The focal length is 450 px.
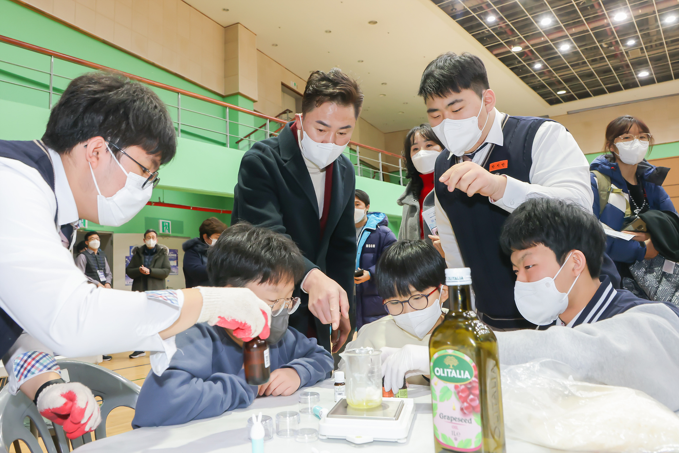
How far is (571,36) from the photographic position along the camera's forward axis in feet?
30.2

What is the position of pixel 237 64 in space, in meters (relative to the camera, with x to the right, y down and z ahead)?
(-2.02, -3.23, 8.91)

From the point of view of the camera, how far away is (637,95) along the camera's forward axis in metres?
12.0

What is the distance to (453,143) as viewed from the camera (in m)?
1.74

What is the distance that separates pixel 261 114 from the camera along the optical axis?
692 centimetres

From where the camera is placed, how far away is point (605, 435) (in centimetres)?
73

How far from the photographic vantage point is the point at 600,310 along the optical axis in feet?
3.92

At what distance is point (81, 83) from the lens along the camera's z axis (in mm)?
1095

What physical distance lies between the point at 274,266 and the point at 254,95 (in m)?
8.35

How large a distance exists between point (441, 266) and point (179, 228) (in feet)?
24.0

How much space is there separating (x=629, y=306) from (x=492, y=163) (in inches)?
27.4

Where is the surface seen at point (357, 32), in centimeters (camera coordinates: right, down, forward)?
(37, -404, 932)

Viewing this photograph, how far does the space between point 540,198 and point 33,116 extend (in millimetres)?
5006

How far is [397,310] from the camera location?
192 cm

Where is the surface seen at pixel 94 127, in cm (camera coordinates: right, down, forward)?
(-59, -24, 108)

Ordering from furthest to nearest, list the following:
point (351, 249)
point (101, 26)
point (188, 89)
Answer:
point (188, 89), point (101, 26), point (351, 249)

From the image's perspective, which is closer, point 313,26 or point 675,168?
point 313,26

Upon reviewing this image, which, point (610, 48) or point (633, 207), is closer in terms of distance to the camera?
point (633, 207)

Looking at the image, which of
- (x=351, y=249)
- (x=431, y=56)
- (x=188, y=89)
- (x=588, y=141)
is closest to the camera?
(x=351, y=249)

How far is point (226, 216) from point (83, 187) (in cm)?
821

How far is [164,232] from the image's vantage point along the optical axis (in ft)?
26.6

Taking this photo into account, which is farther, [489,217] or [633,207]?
[633,207]

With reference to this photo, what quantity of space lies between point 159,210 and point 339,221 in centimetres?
680
